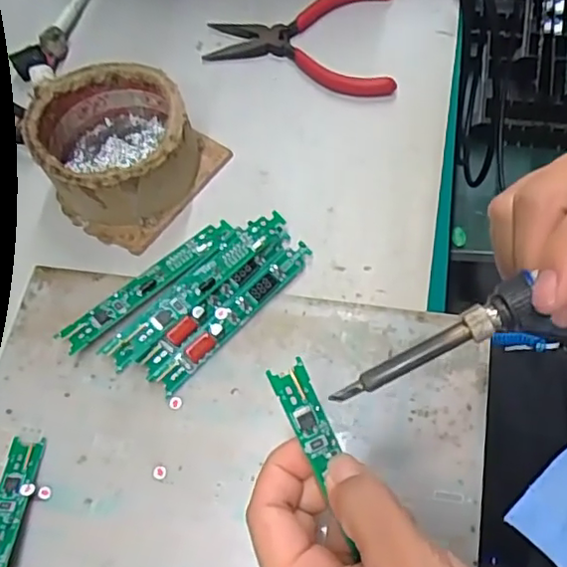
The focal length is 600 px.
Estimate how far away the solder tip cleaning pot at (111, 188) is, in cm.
34.0
